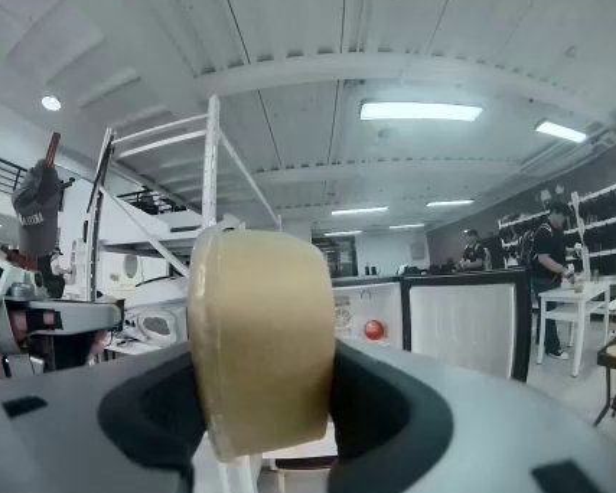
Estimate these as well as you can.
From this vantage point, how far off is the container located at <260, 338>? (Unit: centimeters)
I'd estimate 6.9 centimeters.
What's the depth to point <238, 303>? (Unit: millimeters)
Point <238, 303> sits about 67 millimeters away.
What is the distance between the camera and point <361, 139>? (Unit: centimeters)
It's roughly 264.2 centimeters from the lens.
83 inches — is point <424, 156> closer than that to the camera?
No.
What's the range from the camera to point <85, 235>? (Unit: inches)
25.0 inches from the camera.
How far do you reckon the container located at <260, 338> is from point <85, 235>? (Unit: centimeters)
It comes to 107.3 centimeters.
